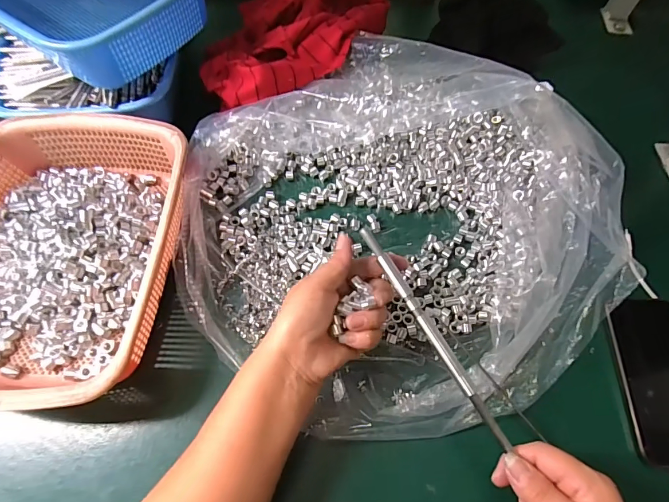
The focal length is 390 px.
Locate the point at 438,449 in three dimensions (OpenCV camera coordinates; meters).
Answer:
(0.098, 0.185, 0.360)

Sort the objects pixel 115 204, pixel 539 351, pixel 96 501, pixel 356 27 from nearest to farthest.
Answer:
pixel 96 501 < pixel 539 351 < pixel 115 204 < pixel 356 27

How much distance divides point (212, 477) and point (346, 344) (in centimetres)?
13.8

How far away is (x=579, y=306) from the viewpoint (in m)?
0.390

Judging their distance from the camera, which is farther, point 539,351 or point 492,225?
point 492,225

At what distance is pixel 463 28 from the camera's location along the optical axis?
1.844 feet

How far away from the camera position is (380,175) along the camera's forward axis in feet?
1.589

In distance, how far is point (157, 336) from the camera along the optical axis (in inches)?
15.89

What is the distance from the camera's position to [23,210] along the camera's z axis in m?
0.435

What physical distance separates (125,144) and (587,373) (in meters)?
0.564

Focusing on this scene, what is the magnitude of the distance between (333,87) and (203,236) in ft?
0.827

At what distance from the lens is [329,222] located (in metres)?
0.458

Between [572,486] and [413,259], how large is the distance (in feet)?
0.802

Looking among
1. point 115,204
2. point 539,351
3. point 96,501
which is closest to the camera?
point 96,501

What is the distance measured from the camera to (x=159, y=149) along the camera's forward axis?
0.452m

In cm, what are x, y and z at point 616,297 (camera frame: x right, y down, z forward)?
(28.4, 4.6, 37.9)

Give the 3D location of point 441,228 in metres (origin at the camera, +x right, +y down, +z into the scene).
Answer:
(0.129, -0.026, 0.460)

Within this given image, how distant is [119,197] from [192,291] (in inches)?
5.59

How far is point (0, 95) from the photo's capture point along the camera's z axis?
0.460 meters

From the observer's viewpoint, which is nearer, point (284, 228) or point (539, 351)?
point (539, 351)

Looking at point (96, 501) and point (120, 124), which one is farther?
point (120, 124)

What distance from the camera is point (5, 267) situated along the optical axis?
0.408 metres

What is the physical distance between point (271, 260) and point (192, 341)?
0.116m
